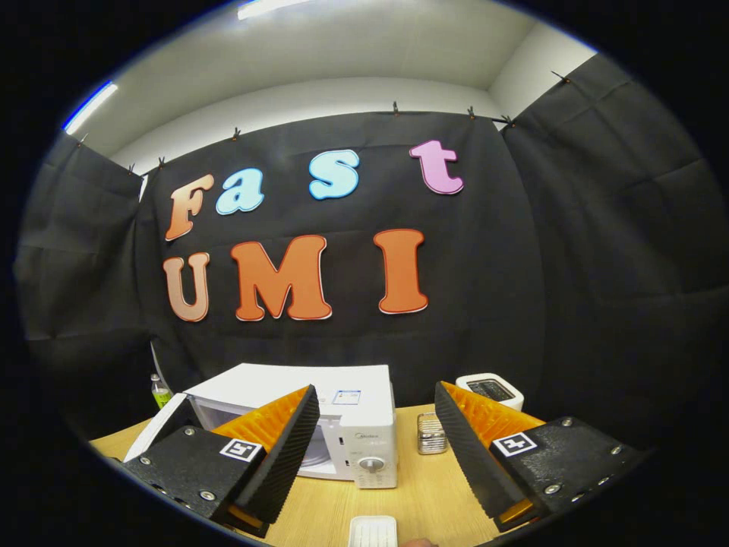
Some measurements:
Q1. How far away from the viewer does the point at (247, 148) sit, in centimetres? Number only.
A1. 82

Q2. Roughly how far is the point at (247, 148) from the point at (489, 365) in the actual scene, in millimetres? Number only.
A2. 1343

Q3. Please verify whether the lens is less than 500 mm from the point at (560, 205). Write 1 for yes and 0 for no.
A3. 0

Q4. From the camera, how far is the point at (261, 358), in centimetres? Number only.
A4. 73

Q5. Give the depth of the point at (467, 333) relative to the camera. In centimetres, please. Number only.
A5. 72

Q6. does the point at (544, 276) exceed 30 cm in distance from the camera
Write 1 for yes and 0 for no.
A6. 1

